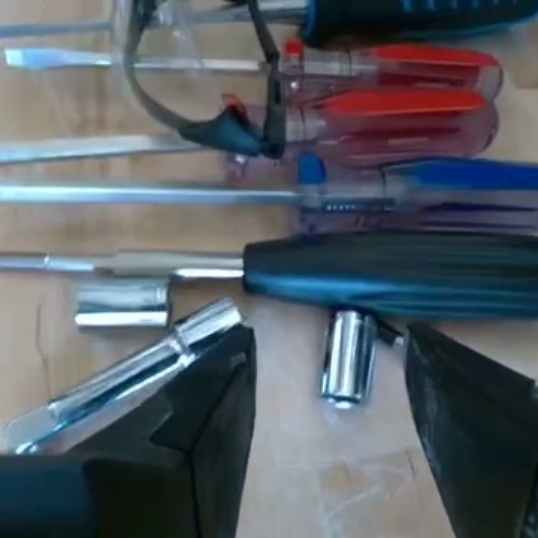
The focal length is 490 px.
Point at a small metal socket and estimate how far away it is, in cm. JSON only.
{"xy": [123, 304], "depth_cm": 14.3}
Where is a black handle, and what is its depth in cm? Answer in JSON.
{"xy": [419, 275], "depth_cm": 14.7}
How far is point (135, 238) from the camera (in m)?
0.165
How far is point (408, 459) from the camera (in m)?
0.146
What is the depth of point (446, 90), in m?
0.181
